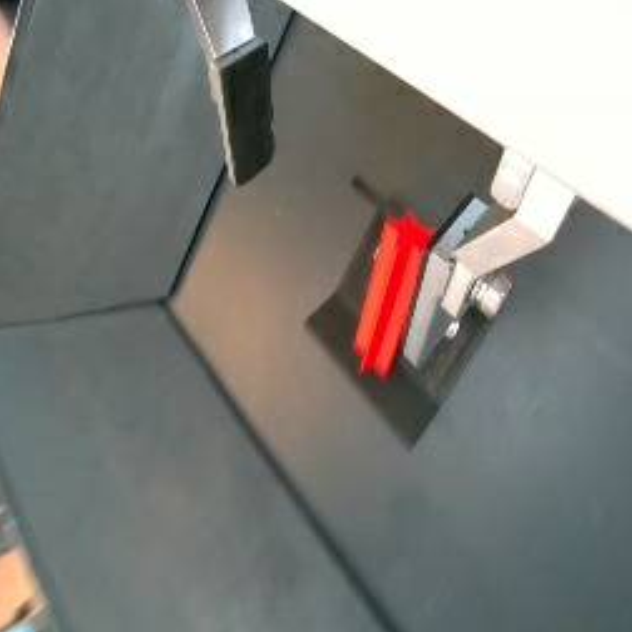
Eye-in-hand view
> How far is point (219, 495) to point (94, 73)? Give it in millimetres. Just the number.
333
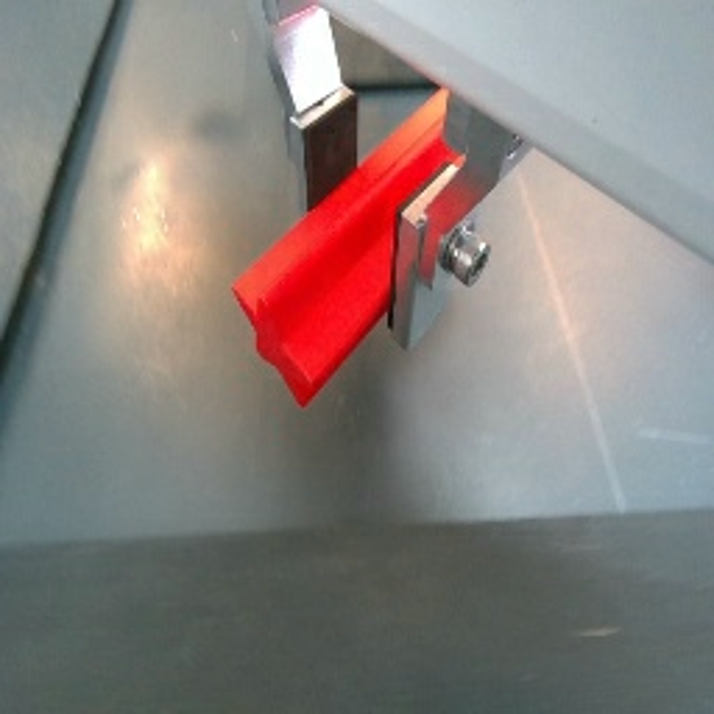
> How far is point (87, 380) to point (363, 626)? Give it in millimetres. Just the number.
144
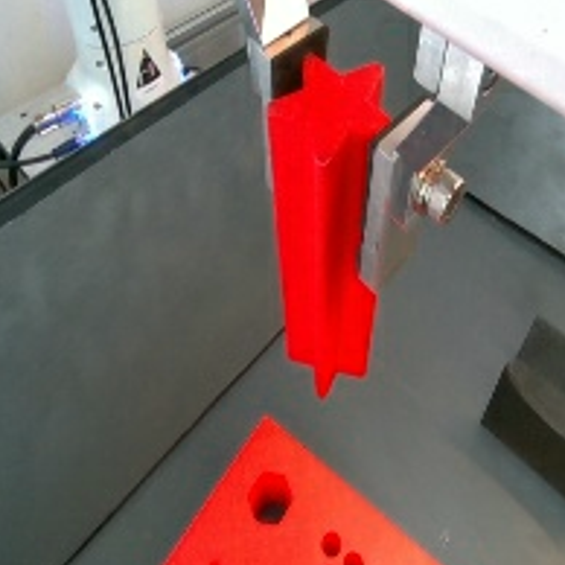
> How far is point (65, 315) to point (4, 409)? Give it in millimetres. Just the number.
73
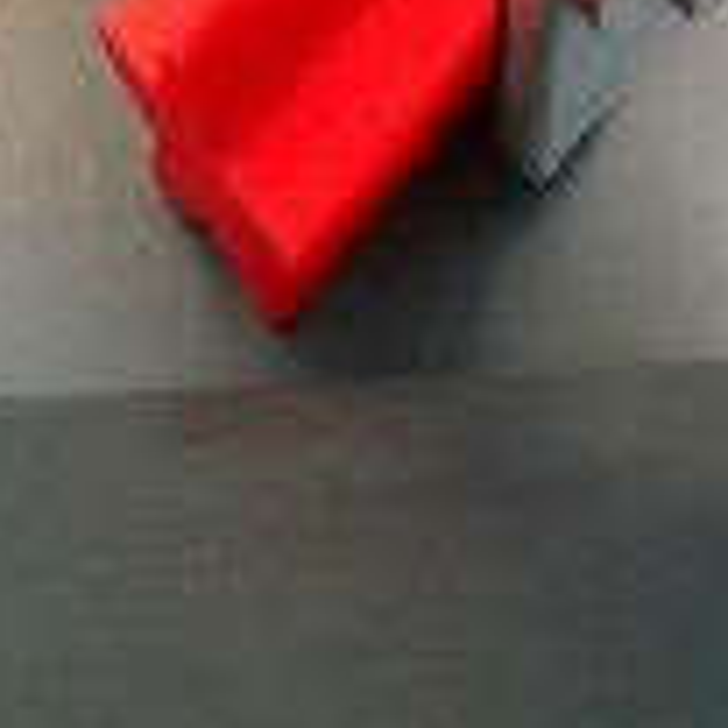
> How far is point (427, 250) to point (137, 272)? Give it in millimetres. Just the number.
36
